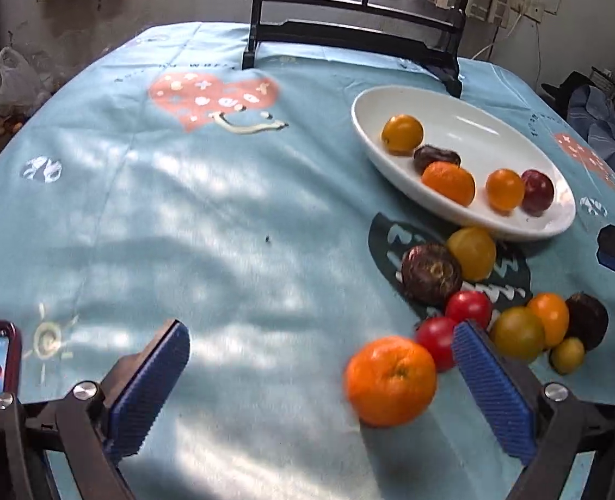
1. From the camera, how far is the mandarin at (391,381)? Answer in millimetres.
139 mm
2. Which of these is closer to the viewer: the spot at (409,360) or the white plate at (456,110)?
the spot at (409,360)
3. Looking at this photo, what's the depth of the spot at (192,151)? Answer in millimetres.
275 mm
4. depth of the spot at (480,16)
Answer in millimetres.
785 mm
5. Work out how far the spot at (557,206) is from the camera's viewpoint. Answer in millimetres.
276 mm
